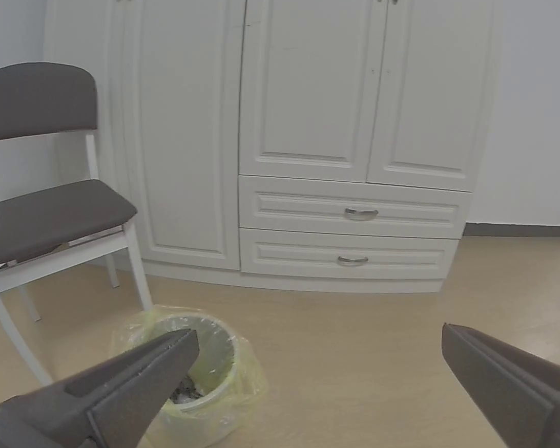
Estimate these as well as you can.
Range to the spot at pixel (168, 411), in cm? Return JSON. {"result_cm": 36.1}
How far does the spot at pixel (329, 364) lie from the point of view of this shot, in cm? Return JSON. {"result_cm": 71.3}
Of the spot at pixel (305, 395) and the spot at pixel (365, 202), which lies nearer to the camera? Return JSON. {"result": "spot at pixel (305, 395)"}
hey which is further back, the spot at pixel (359, 80) or the spot at pixel (548, 167)
Return JSON. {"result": "spot at pixel (548, 167)"}
the depth at the spot at pixel (247, 208), in cm? Return JSON. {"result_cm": 86.7}
